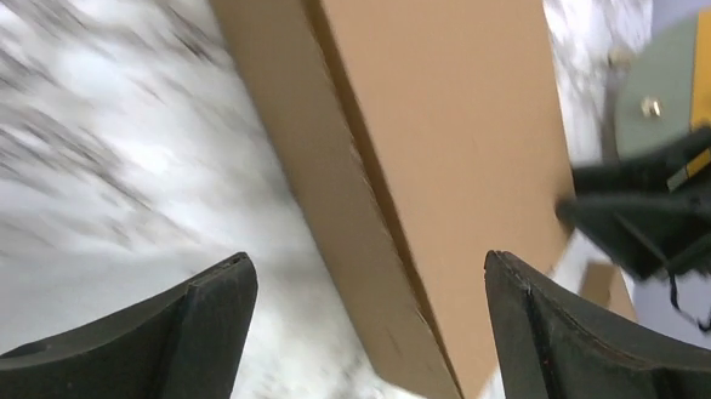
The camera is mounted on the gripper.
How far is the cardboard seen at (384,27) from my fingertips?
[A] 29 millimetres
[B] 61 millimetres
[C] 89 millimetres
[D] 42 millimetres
C
